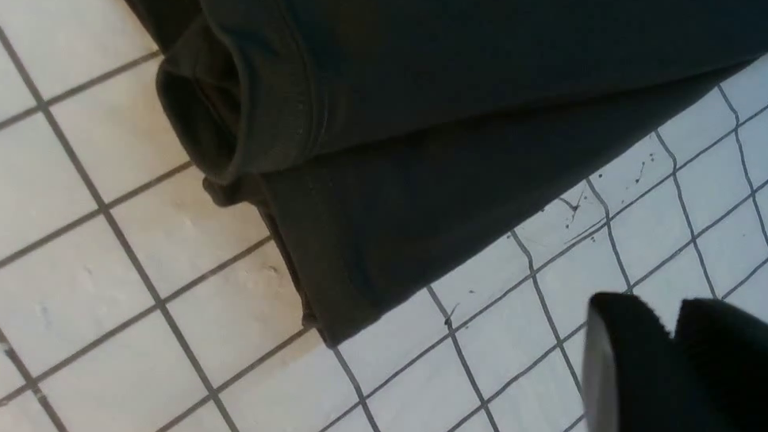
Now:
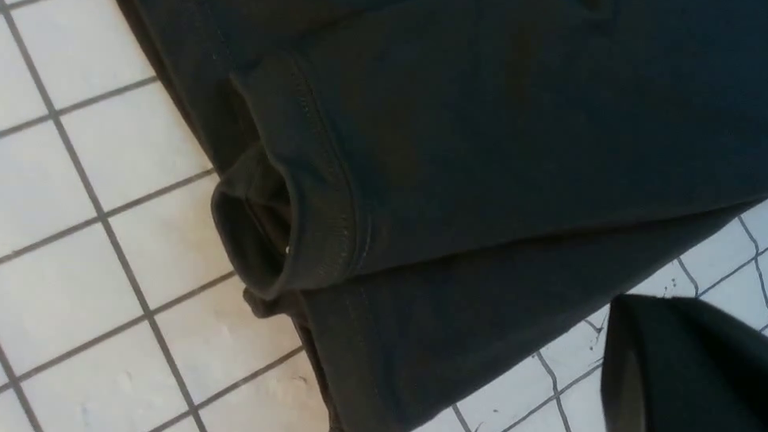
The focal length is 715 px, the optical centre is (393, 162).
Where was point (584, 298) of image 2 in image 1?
[560, 173]
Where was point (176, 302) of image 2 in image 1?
[132, 195]
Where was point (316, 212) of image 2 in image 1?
[268, 87]
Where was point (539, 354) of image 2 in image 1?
[513, 233]
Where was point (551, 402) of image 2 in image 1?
[528, 281]
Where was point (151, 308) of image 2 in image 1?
[106, 202]
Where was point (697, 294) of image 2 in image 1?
[675, 169]
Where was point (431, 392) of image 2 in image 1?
[404, 274]
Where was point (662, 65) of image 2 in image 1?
out of view
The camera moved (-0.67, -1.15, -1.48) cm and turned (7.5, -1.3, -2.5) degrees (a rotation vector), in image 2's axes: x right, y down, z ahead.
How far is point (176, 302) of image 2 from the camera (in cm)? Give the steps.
In image 1: (132, 195)
Lens distortion: small
With the camera's turn undone = (132, 195) rotated by (-7.5, 1.3, 2.5) degrees = (144, 278)
Shift in x = 144 - 176 = -32 px
Pixels from centre = 144 - 393 = -249 px
Depth = (focal length * move right - pixels from centre * move ahead) / shift = (715 * (-0.67) - (-249) * (-1.48)) / (-32) = (-479.05 - 368.52) / (-32) = -847.57 / (-32) = 26.5 cm
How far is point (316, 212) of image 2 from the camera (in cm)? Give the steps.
In image 1: (268, 87)
Lens distortion: small
With the camera's turn undone = (268, 87) rotated by (-7.5, 1.3, 2.5) degrees = (287, 176)
Shift in y = 176 - 212 = -36 px
Pixels from centre = 176 - 162 = 14 px
Depth = (focal length * move down - pixels from centre * move ahead) / shift = (715 * (-1.15) - 14 * (-1.48)) / (-36) = (-822.25 - (-20.72)) / (-36) = -801.53 / (-36) = 22.3 cm
